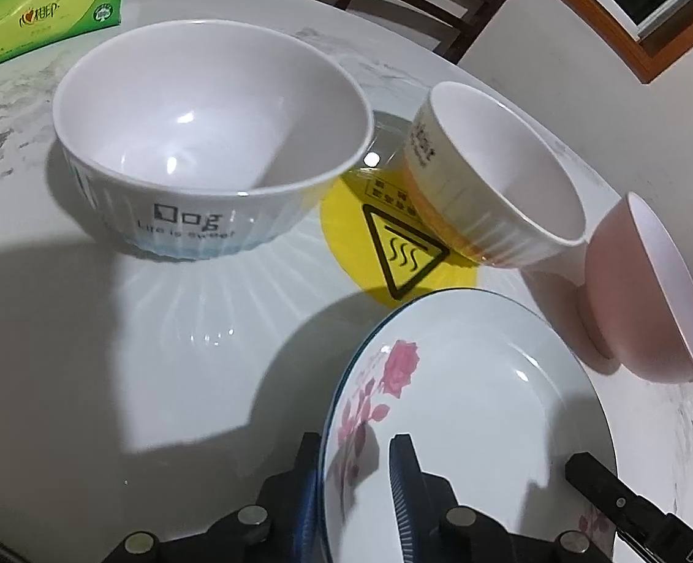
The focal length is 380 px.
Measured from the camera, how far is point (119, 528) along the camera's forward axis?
0.086 m

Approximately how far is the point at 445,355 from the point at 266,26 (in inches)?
11.97

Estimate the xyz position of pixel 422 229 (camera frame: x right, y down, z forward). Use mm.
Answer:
(43, -30, 210)

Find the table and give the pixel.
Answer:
[26,348]

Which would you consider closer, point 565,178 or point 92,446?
point 92,446

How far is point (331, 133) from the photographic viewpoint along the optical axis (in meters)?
0.143

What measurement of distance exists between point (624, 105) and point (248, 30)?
1230 mm

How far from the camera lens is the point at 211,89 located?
152 mm

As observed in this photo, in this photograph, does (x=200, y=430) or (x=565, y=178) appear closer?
(x=200, y=430)

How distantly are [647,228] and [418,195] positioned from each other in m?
0.221

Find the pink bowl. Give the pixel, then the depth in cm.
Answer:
[639, 298], 17.6 cm

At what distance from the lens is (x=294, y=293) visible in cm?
15.6

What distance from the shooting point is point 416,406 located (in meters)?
0.152

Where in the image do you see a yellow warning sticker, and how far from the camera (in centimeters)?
[382,226], 19.7 centimeters

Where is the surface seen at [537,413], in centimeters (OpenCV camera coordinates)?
(10.5, 6.9, 17.7)

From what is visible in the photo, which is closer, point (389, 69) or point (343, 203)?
point (343, 203)

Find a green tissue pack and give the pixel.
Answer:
(40, 21)

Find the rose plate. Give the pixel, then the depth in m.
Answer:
(486, 410), 0.167 m

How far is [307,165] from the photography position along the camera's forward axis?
155mm

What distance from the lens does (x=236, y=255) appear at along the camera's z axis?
6.05 inches

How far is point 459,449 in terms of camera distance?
0.495 feet
